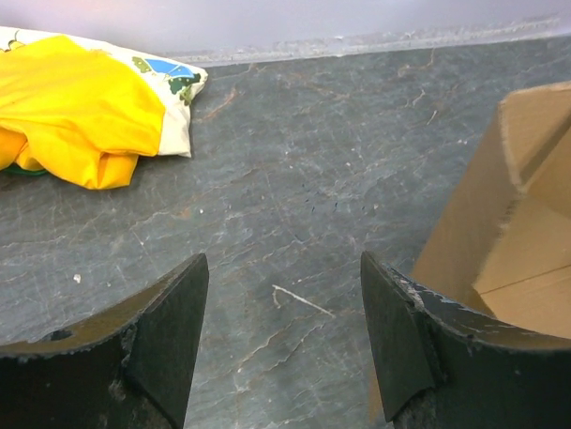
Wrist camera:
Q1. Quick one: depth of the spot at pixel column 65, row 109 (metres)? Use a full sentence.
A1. From the lens, the spot at pixel column 65, row 109 is about 0.375 m away.

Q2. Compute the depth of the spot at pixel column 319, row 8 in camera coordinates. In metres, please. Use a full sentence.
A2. Along the camera's viewing axis, the spot at pixel column 319, row 8 is 0.530 m out.

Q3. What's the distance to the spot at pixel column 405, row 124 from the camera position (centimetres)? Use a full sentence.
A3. The spot at pixel column 405, row 124 sits 50.4 cm from the camera.

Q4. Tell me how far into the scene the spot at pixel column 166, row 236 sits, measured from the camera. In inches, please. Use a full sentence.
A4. Relative to the camera, the spot at pixel column 166, row 236 sits at a depth of 15.8 in.

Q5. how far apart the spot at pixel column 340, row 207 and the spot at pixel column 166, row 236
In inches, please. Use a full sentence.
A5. The vector from the spot at pixel column 340, row 207 to the spot at pixel column 166, row 236 has a length of 7.8 in.

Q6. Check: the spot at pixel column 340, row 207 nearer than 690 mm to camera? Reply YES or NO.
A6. YES.

